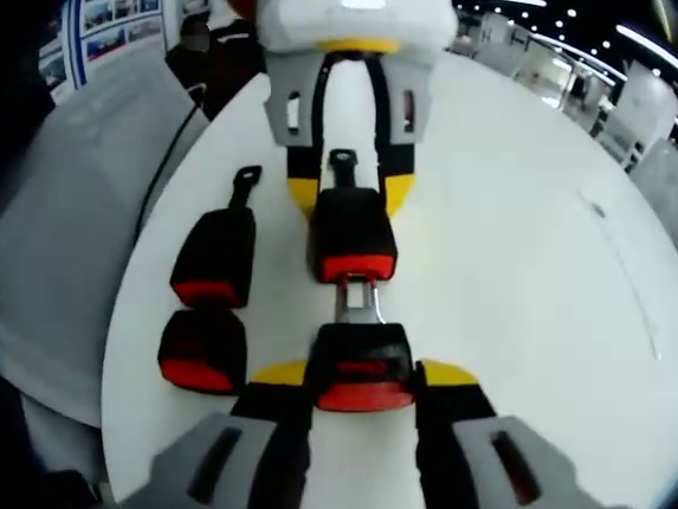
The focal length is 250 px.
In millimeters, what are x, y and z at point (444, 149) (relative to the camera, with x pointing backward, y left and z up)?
(-278, -132, 133)

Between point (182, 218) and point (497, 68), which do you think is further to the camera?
point (497, 68)

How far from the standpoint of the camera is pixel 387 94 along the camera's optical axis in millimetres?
121

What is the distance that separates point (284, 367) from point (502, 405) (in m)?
0.136

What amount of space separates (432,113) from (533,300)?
0.340 m

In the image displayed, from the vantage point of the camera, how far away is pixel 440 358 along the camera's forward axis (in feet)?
0.448

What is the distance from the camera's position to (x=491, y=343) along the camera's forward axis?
0.457ft

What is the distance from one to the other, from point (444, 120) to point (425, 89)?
278 mm

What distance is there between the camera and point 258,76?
0.519 m

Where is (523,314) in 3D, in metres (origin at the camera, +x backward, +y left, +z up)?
(-0.150, -0.140, -0.046)

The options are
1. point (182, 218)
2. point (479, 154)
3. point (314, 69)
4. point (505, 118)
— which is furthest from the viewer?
point (505, 118)

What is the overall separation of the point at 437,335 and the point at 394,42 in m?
0.173

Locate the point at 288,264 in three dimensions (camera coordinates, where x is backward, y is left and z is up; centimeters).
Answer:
(-17.7, 3.6, -0.7)

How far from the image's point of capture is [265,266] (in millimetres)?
176

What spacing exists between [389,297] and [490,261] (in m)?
0.094

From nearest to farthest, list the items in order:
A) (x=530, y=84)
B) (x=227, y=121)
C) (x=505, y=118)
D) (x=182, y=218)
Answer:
(x=182, y=218)
(x=227, y=121)
(x=505, y=118)
(x=530, y=84)

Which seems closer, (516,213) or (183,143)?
(516,213)

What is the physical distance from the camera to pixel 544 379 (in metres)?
0.118

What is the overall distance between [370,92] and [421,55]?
1.187 feet

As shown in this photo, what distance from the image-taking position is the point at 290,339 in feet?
0.478

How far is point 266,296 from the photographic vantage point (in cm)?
16.2

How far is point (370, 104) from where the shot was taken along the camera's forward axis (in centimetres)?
36.0

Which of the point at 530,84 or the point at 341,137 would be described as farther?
the point at 530,84
